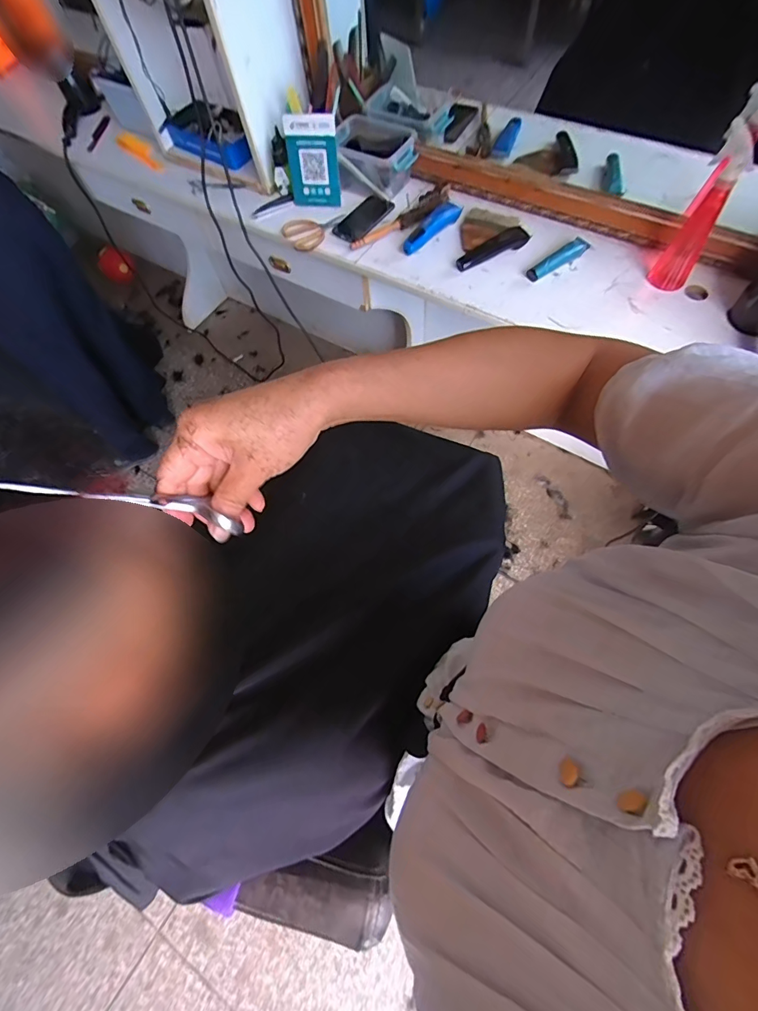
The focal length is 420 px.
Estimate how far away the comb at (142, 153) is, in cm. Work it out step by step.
Endpoints: (116, 135), (163, 167)
Real size: about 16.3 cm
Size in pixels = sqrt((163 - 116)^2 + (167 - 135)^2) = 57 px
Distance = focal length * real size / size in pixels = 420 * 16.3 / 57 = 120.1 cm
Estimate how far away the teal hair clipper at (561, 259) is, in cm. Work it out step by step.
Endpoints: (529, 280), (587, 241)
Real size: about 14.9 cm
Size in pixels = sqrt((587 - 529)^2 + (280 - 241)^2) = 70 px
Distance = focal length * real size / size in pixels = 420 * 14.9 / 70 = 89.4 cm
